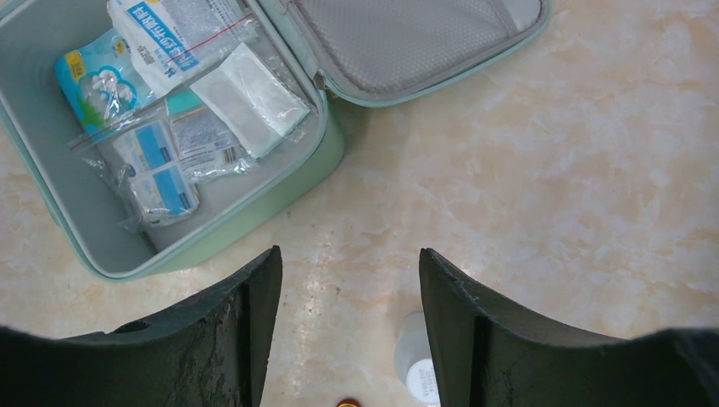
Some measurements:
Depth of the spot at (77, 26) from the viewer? around 338 mm
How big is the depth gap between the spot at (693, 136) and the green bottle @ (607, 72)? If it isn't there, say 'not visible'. not visible
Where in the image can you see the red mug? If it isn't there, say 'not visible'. not visible
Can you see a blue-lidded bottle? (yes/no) no
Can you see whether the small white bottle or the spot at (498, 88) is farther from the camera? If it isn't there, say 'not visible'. the spot at (498, 88)
